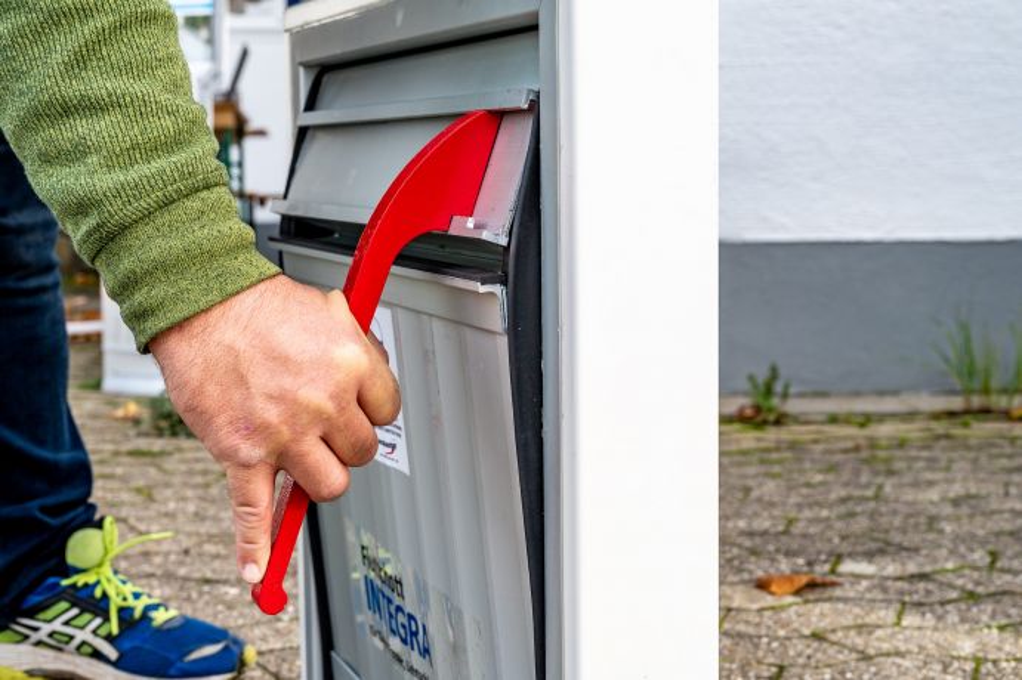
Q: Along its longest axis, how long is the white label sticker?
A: around 0.1 m
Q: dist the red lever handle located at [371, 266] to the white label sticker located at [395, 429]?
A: I'd say 0.2 m.
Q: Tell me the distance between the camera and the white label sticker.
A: I'd say 1.4 m.
